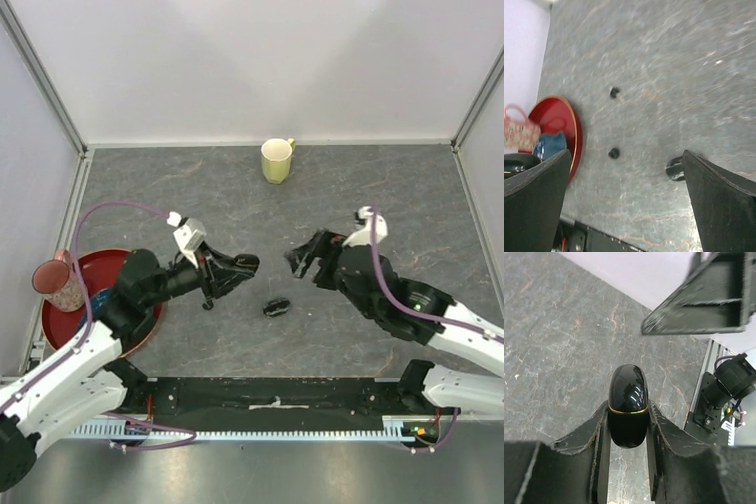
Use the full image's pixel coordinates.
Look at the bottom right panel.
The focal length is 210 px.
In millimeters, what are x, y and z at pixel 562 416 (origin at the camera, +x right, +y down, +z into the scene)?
(-125, 71, 382)

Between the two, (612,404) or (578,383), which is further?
(578,383)

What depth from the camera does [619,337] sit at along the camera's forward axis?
57.9cm

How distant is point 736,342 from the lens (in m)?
0.74

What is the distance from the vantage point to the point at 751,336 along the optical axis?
710 millimetres

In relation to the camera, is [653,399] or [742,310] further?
[653,399]

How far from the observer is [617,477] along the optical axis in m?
0.35

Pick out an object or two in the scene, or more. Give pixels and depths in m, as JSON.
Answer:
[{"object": "glossy black charging case", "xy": [628, 401], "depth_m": 0.115}]

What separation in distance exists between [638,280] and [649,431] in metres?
0.71

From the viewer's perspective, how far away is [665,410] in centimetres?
48.0

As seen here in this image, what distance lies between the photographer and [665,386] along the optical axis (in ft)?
1.74

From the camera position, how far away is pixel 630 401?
0.379ft

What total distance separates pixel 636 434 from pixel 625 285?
730 mm

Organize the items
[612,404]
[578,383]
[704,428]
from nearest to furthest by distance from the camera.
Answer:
[612,404] < [578,383] < [704,428]

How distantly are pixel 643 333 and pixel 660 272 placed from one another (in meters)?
0.60

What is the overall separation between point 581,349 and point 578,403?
0.494ft

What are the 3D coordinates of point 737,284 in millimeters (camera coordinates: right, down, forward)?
(85, -74, 161)

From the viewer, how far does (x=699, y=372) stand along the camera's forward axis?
61.7 cm
